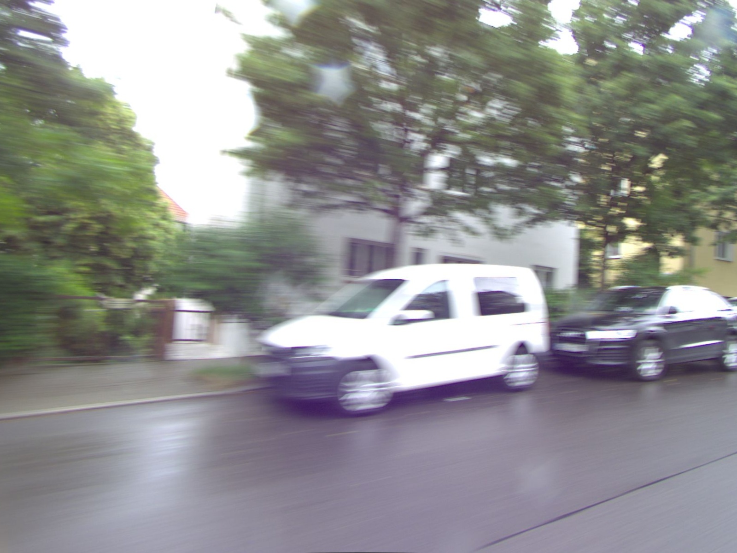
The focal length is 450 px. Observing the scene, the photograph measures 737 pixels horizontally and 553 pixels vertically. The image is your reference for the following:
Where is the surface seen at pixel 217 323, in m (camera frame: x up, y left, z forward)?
(-1.28, 4.27, 12.74)

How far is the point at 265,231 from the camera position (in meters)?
6.93

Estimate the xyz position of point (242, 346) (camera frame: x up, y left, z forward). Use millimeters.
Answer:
(-1620, 3042, 10877)

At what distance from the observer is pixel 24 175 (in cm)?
791

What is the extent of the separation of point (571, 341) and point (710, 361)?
132 inches

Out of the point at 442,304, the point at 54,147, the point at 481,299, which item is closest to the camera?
the point at 442,304

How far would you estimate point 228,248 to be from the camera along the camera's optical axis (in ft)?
21.3

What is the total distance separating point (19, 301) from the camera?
866 cm

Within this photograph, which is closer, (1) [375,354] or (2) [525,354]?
(1) [375,354]

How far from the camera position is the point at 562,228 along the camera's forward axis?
1662 centimetres

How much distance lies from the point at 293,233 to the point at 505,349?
3652 millimetres

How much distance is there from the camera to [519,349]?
6.71 metres

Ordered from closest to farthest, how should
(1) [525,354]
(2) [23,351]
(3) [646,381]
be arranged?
1. (1) [525,354]
2. (3) [646,381]
3. (2) [23,351]

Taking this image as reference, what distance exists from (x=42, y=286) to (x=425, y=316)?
7.74m

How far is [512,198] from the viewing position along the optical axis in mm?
10231

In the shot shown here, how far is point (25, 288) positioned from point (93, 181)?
8.86 feet

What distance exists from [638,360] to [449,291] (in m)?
3.85

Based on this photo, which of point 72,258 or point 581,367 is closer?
point 581,367

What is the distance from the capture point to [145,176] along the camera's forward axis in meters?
11.1

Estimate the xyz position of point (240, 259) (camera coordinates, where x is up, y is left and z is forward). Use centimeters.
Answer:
(23, 180, 634)

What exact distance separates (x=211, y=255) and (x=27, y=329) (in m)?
5.18

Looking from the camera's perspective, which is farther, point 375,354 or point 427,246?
point 427,246

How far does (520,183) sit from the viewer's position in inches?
479
